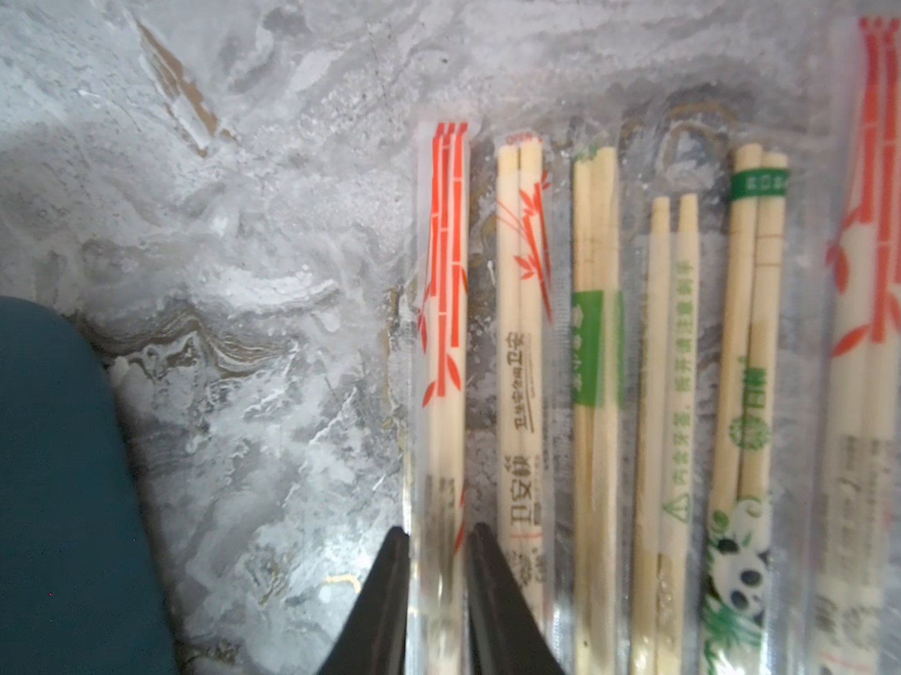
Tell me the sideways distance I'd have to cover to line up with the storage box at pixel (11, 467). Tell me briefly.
11.2 centimeters to the left or so.

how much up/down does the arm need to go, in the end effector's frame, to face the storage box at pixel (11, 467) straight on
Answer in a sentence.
That's 1.5 centimeters up, gripper frame.

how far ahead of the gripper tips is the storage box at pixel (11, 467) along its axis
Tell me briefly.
Roughly 0.9 centimeters.

